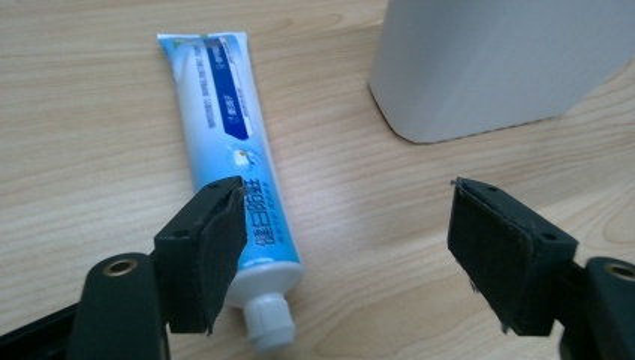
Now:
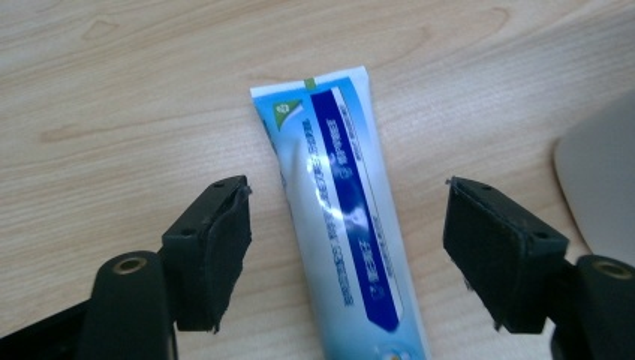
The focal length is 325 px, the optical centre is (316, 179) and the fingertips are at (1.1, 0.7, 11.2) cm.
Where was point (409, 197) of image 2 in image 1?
[272, 104]
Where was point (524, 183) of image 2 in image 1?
[352, 98]
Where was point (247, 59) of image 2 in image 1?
[159, 24]
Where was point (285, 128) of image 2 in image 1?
[179, 49]
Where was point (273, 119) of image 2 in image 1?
[171, 45]
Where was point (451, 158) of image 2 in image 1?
[303, 83]
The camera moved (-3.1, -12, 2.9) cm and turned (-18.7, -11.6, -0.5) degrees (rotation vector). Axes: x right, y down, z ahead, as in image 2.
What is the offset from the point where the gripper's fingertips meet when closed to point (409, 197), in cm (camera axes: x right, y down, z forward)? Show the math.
In image 1: (272, 104)
Lens distortion: small
Without the rotation = (272, 104) rotated by (18.7, 11.6, 0.5) degrees = (338, -21)
Shift in y = -21 - 197 = -218 px
Pixels from centre = -21 - 179 = -200 px
Depth = (focal length * move down - pixels from centre * move ahead) / shift = (325 * (-12) - (-200) * 2.9) / (-218) = (-3900 - (-580)) / (-218) = -3320 / (-218) = 15.2 cm
Right of the camera = (x - centre x) * depth / focal length = (409 - 316) * 15.2 / 325 = 4.3 cm
Down from the camera = (y - centre y) * depth / focal length = (197 - 179) * 15.2 / 325 = 0.8 cm
From the fingertips = (right, down, depth) - fingertips = (4.3, 0.8, 15.2) - (1.1, 0.7, 11.2) = (3.2, 0.1, 4.0) cm
Would closing now pinch that exact spot? no
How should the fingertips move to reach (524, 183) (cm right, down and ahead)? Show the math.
In image 1: (352, 98)
Lens distortion: small
Without the rotation = (352, 98) rotated by (18.7, 11.6, 0.5) degrees = (435, -37)
Shift in y = -37 - 183 = -220 px
Pixels from centre = -37 - 179 = -216 px
Depth = (focal length * move down - pixels from centre * move ahead) / shift = (325 * (-12) - (-216) * 2.9) / (-220) = (-3900 - (-626.4)) / (-220) = -3273.6 / (-220) = 14.9 cm
Right of the camera ≈ 9.7 cm
Down from the camera ≈ 0.2 cm
From the fingertips = (right, down, depth) - fingertips = (9.7, 0.2, 14.9) - (1.1, 0.7, 11.2) = (8.6, -0.5, 3.7) cm
Would closing now pinch that exact spot? no
